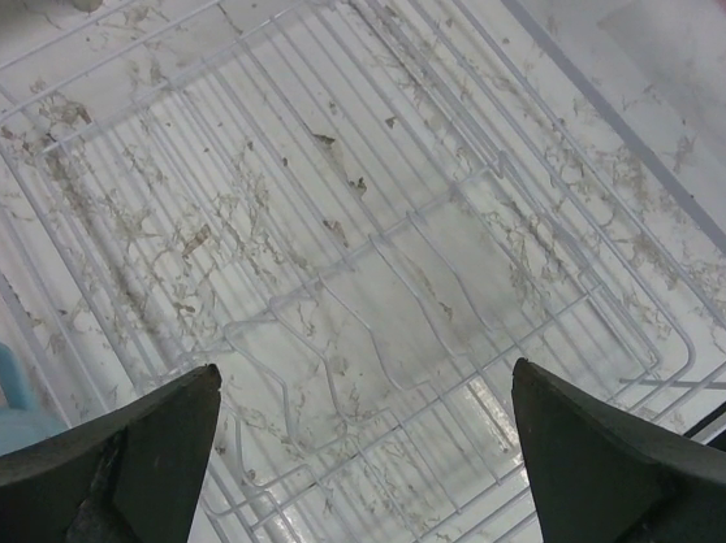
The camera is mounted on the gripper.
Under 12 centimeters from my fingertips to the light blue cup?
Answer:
Nope.
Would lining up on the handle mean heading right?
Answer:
Nope.
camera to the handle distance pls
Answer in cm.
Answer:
About 28.1 centimeters.
